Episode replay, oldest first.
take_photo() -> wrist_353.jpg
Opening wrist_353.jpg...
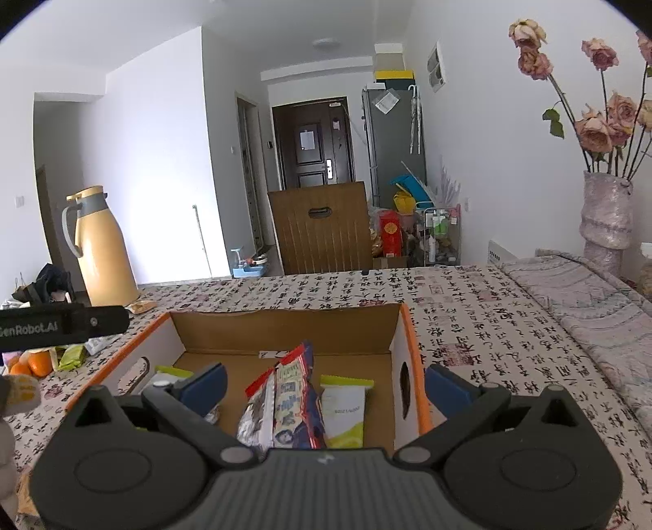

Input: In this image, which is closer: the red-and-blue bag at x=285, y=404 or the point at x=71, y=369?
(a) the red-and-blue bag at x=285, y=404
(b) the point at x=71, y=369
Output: a
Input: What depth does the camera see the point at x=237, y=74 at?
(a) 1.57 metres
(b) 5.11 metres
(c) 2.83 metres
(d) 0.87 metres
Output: c
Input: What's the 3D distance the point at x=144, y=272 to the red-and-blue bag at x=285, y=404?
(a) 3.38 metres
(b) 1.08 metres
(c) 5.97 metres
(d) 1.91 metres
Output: a
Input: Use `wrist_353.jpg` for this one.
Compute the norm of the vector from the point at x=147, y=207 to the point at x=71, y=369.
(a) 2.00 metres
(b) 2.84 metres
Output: b
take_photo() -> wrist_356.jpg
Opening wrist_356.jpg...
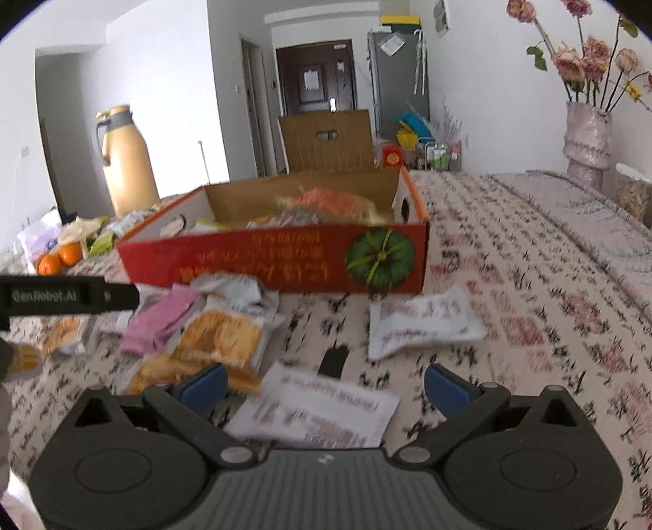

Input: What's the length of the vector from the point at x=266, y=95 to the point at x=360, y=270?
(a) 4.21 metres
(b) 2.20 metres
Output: a
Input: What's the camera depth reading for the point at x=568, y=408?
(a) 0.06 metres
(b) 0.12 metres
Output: a
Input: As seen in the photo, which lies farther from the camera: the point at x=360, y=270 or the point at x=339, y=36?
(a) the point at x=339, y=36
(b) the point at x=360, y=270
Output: a
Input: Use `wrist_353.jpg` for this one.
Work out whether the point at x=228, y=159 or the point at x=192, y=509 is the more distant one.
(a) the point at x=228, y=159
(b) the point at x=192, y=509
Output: a
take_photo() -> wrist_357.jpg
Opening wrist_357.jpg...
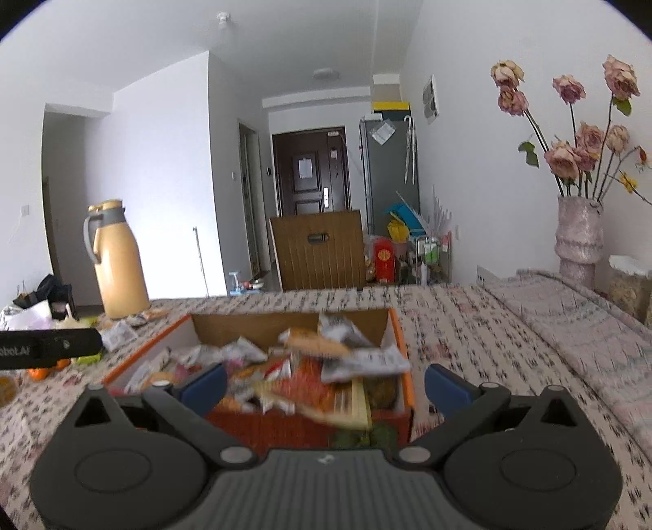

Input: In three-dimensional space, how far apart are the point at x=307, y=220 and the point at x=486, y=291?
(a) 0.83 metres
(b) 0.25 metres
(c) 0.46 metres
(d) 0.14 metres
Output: a
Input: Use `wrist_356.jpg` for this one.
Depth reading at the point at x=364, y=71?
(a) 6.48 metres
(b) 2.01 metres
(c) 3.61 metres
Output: c
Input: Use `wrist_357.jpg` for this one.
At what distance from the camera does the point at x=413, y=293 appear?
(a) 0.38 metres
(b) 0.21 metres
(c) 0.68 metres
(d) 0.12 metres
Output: c
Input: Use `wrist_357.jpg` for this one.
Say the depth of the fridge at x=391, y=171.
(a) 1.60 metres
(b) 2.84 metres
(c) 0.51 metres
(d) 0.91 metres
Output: b
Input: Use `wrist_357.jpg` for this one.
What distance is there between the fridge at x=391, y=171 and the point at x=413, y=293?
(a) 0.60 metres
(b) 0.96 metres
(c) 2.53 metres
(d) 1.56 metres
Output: c
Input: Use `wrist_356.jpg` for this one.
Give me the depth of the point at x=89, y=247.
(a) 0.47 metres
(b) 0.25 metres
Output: a
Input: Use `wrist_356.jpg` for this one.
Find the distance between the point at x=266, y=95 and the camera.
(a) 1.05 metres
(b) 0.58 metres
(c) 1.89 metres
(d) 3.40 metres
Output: d
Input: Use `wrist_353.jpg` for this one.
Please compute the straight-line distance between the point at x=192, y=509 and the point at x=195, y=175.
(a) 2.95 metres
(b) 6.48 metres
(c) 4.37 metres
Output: a
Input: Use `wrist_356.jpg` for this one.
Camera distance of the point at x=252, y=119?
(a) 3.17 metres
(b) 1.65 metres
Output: a
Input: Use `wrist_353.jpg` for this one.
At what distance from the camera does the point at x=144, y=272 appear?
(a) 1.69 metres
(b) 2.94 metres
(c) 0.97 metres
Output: b
